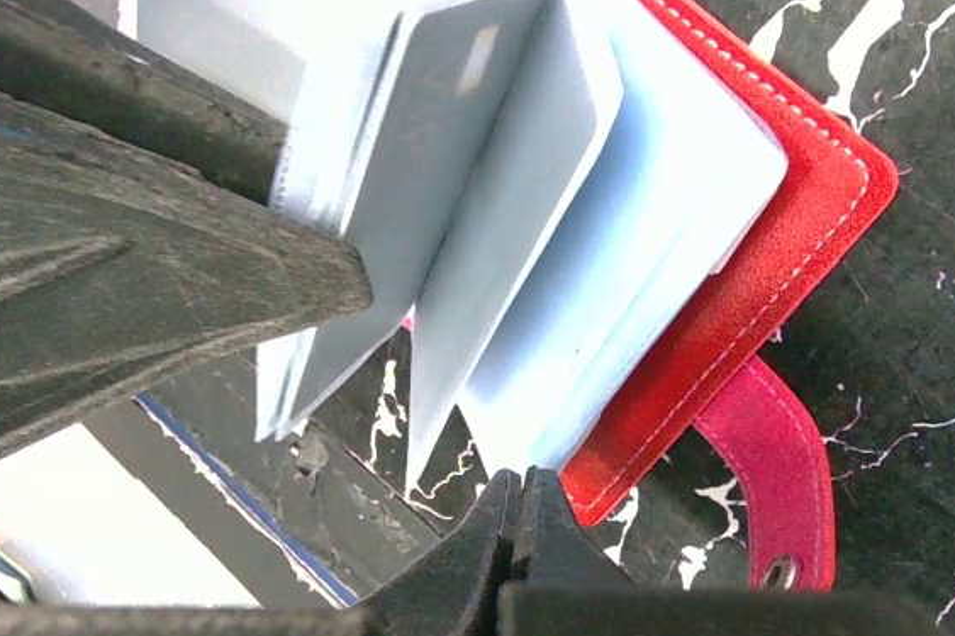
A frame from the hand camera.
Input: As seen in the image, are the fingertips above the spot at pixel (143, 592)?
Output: Yes.
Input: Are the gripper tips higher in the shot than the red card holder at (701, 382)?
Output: No.
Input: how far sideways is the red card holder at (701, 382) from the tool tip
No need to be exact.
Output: Best guess: 3 centimeters to the right.
